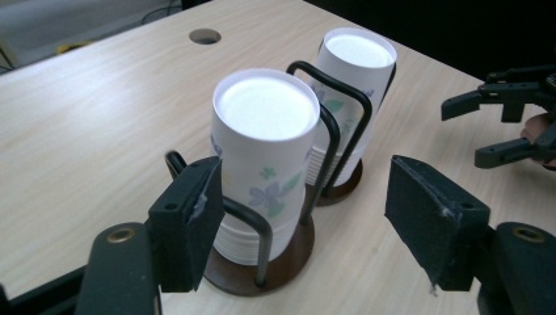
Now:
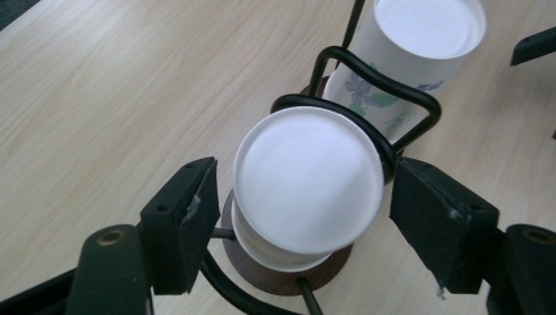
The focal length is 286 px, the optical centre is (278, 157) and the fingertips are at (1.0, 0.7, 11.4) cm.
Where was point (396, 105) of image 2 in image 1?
[343, 110]
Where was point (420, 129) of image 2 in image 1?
[360, 126]
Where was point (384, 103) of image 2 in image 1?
[334, 108]
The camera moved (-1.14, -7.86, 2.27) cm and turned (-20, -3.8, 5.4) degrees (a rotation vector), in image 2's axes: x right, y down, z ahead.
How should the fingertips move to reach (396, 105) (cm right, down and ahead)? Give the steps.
Match in image 1: (343, 110)
Lens distortion: small
With the camera's turn undone = (343, 110) rotated by (20, 3.8, -5.4) degrees = (363, -14)
Shift in y = -14 - 105 = -119 px
Pixels from centre = -14 - 157 = -171 px
Depth = (focal length * move down - pixels from centre * move ahead) / shift = (286 * (-7.86) - (-171) * 2.27) / (-119) = (-2247.96 - (-388.17)) / (-119) = -1859.79 / (-119) = 15.6 cm
Right of the camera = (x - centre x) * depth / focal length = (396 - 278) * 15.6 / 286 = 6.4 cm
Down from the camera = (y - centre y) * depth / focal length = (105 - 157) * 15.6 / 286 = -2.8 cm
Offset = (right, down, depth) - fingertips = (6.4, -2.8, 15.6) - (1.0, 0.7, 11.4) = (5.4, -3.5, 4.2) cm
Would closing now pinch that exact spot? no
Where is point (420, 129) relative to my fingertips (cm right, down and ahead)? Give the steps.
Match in image 1: (360, 126)
Lens distortion: small
With the camera's turn undone = (360, 126) rotated by (20, 3.8, -5.4) degrees = (383, 4)
Shift in y = 4 - 129 = -125 px
Pixels from centre = 4 - 157 = -153 px
Depth = (focal length * move down - pixels from centre * move ahead) / shift = (286 * (-7.86) - (-153) * 2.27) / (-125) = (-2247.96 - (-347.31)) / (-125) = -1900.65 / (-125) = 15.2 cm
Right of the camera = (x - centre x) * depth / focal length = (420 - 278) * 15.2 / 286 = 7.5 cm
Down from the camera = (y - centre y) * depth / focal length = (129 - 157) * 15.2 / 286 = -1.5 cm
Offset = (right, down, depth) - fingertips = (7.5, -1.5, 15.2) - (1.0, 0.7, 11.4) = (6.5, -2.2, 3.8) cm
Would closing now pinch that exact spot? no
